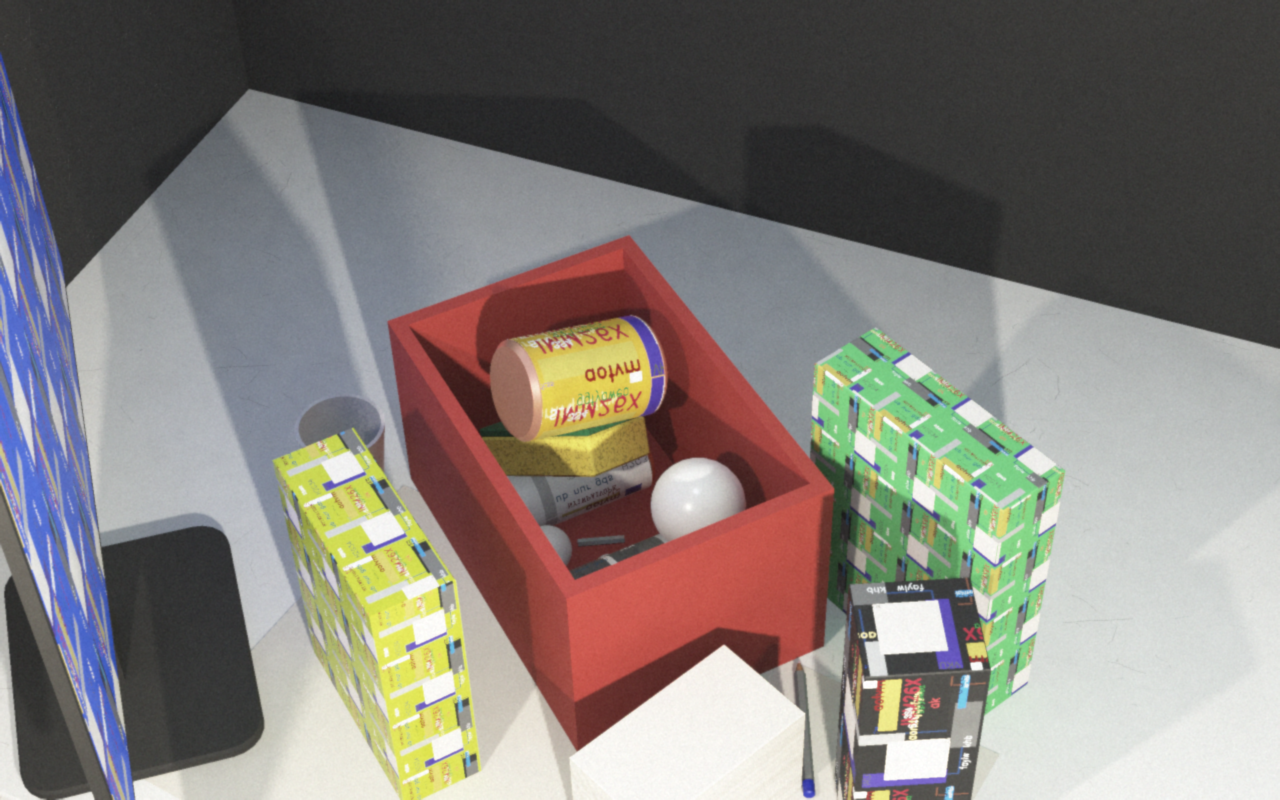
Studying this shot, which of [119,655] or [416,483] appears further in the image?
[416,483]

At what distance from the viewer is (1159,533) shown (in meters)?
1.577

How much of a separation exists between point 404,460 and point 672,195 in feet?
1.287

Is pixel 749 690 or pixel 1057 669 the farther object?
pixel 1057 669

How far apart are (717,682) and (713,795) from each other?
0.268 ft

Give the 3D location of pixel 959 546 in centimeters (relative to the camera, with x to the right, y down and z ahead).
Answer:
(21.0, 9.6, 135.6)

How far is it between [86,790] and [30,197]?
417 mm

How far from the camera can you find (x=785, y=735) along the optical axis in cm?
135.6

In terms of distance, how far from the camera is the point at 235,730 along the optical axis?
1453 mm

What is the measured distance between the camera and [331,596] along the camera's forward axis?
1.362 m

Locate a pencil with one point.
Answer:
[807, 744]

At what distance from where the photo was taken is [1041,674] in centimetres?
148.5

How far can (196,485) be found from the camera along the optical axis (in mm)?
1636

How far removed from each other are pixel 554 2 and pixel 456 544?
505 mm

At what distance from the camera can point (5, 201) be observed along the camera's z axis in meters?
1.276

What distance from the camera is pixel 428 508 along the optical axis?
161.2cm

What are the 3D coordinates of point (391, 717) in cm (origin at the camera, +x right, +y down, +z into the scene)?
(-16.2, 20.7, 134.5)

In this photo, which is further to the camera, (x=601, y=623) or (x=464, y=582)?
(x=464, y=582)

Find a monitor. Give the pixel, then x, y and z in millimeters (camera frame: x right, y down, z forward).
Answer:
(61,563), at (-320, 90, 1143)
